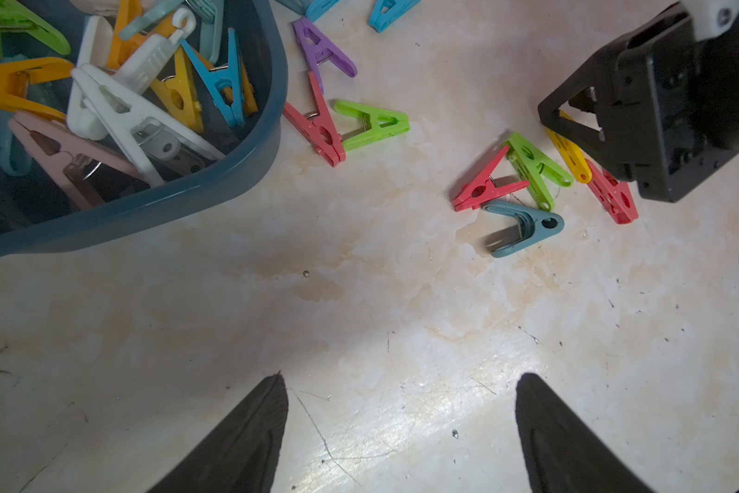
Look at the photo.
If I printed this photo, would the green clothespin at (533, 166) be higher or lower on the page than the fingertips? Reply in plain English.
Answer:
The green clothespin at (533, 166) is higher in the photo.
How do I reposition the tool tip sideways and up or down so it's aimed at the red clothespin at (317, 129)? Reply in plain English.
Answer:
To line the gripper up with the red clothespin at (317, 129), it should move 4.6 centimetres to the left and 5.1 centimetres up.
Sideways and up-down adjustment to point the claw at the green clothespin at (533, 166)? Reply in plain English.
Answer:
Pointing the fingers straight at the green clothespin at (533, 166) calls for a shift of 9.8 centimetres to the right and 2.2 centimetres up.
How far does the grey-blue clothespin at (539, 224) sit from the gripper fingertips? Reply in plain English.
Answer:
The separation between the fingertips and the grey-blue clothespin at (539, 224) measures 15.4 centimetres.
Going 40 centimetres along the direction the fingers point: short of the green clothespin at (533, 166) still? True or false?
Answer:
false
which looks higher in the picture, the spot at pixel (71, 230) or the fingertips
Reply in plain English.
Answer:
The spot at pixel (71, 230) is higher in the picture.
